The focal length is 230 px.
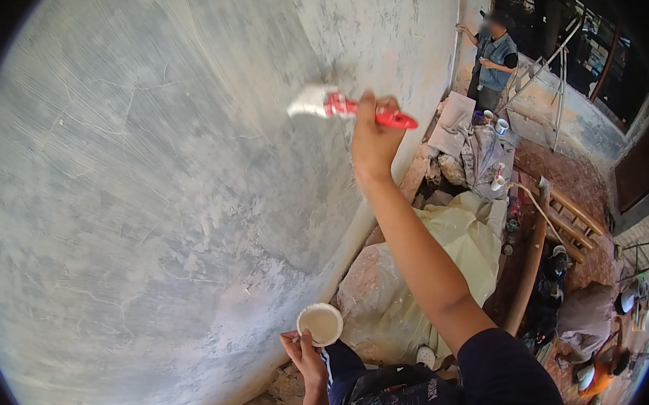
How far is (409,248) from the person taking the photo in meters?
0.292

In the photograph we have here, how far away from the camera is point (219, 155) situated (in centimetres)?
28.4

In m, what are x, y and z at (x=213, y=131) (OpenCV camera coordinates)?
(-0.139, -0.091, 0.260)

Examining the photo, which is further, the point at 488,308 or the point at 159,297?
the point at 488,308

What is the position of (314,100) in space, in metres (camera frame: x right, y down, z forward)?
(-0.014, -0.148, 0.314)

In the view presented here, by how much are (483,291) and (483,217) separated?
588mm

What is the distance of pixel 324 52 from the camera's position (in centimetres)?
35.9

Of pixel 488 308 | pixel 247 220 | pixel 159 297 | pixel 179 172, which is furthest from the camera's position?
pixel 488 308

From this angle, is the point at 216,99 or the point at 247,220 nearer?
the point at 216,99

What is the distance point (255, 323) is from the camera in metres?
0.595

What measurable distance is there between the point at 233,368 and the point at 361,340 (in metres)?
0.907

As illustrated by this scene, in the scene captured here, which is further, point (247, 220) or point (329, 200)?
point (329, 200)

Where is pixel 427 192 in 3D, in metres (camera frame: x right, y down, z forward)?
(0.771, -0.085, 1.622)

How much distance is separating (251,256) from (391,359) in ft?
4.322

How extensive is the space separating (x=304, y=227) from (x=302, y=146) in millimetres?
233

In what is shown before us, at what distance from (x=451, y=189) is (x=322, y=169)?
55.56 inches

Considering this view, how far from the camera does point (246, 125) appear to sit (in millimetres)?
302

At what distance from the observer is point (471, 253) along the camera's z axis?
89.1 centimetres

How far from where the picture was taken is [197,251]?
12.34 inches

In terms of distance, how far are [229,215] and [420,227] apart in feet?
0.940

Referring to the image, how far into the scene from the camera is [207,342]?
415mm

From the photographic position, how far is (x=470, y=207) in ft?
4.459

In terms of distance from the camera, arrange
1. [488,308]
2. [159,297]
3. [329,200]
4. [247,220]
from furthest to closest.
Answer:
[488,308]
[329,200]
[247,220]
[159,297]
